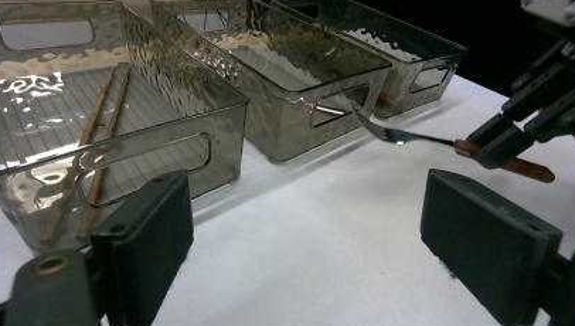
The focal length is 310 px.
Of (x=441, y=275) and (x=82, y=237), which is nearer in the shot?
(x=82, y=237)

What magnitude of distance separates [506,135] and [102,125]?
355mm

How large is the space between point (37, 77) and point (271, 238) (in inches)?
12.87

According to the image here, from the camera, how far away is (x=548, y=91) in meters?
0.250

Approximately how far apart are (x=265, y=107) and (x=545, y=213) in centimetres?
28.8

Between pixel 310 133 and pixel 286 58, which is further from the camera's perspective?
pixel 286 58

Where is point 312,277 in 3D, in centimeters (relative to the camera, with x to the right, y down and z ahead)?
(1.7, 7.7, 20.6)

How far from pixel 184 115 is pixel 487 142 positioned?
0.287 m

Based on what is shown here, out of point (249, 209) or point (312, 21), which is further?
point (312, 21)

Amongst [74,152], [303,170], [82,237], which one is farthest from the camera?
[303,170]

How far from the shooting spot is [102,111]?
0.306 m

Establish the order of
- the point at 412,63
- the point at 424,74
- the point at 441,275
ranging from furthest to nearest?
the point at 424,74
the point at 412,63
the point at 441,275

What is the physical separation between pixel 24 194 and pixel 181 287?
9.7cm

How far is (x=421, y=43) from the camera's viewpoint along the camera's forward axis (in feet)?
1.533

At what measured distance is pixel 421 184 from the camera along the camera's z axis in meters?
0.302

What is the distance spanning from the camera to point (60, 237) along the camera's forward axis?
0.177m

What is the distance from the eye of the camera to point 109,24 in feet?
1.167

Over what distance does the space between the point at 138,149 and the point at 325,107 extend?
18.0cm

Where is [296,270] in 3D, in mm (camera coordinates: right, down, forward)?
(6, 73, 209)

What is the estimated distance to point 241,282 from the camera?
195mm

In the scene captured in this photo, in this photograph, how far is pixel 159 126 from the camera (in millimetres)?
181

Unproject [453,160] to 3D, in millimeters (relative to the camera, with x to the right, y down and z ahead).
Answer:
(186, -2, 344)

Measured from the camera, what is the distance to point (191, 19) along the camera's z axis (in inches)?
16.59
